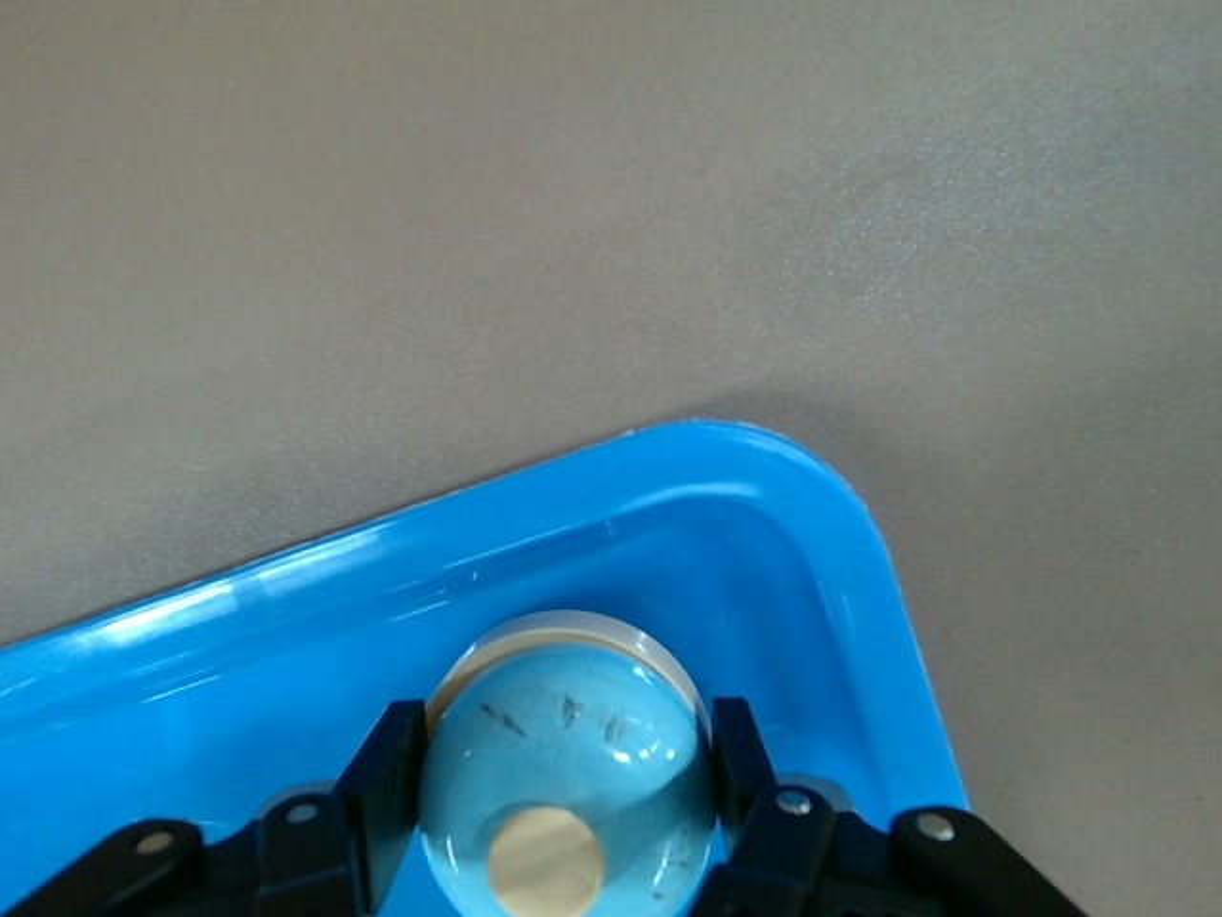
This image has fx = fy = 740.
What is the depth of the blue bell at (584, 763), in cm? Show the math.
Physical size: about 5.4 cm
Edges: (424, 763), (711, 763)
Size in pixels = 711 - 424 = 287 px
Distance from the camera = focal length * physical size / size in pixels = 740 * 5.4 / 287 = 13.9 cm
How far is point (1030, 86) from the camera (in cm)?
15.9
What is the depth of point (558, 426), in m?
0.17
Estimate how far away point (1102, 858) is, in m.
0.17
